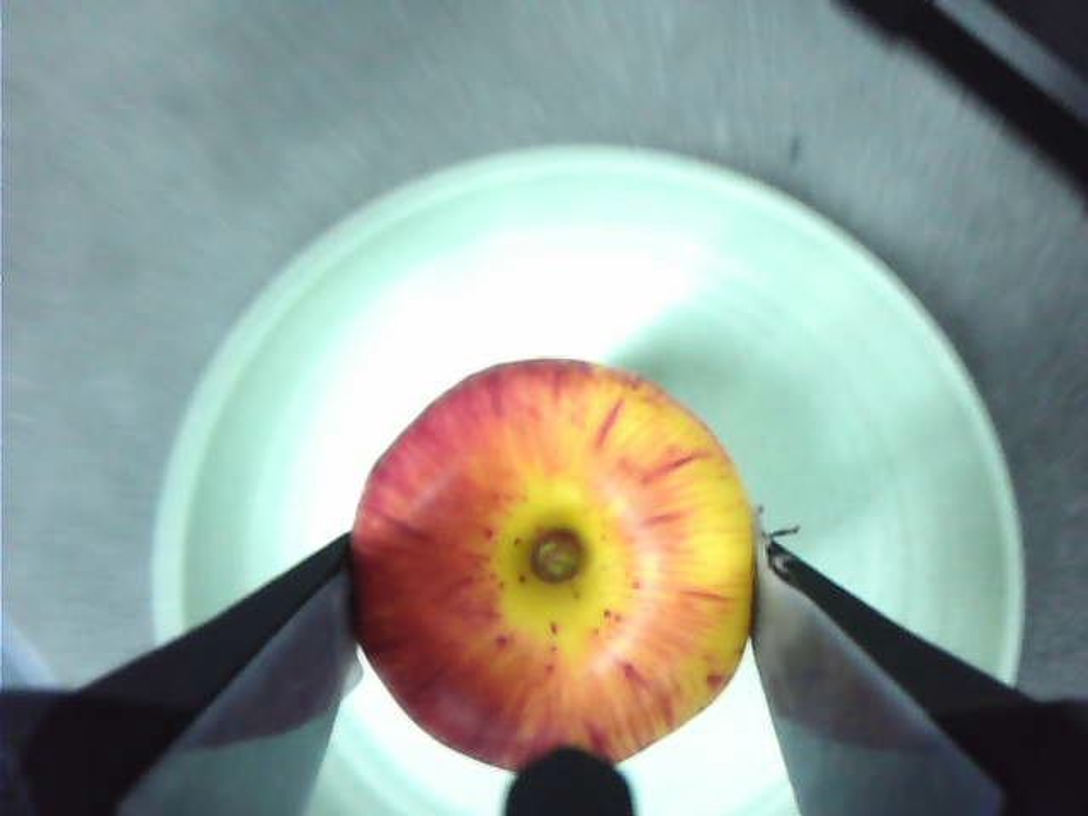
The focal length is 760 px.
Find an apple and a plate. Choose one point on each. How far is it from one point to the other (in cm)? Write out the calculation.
Apple: pixel (553, 534), depth ≈ 11.9 cm
Plate: pixel (667, 267), depth ≈ 20.1 cm
Gap in the image plane ≈ 6.3 cm
Depth gap = 20.1 − 11.9 = 8.2 cm
Total distance = √(gap in the image plane² + depth gap²) = √(6.3² + 8.2²) = 10.3 cm
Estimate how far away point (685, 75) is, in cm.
21.5
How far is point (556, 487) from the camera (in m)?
0.12
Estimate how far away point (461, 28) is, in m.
0.22
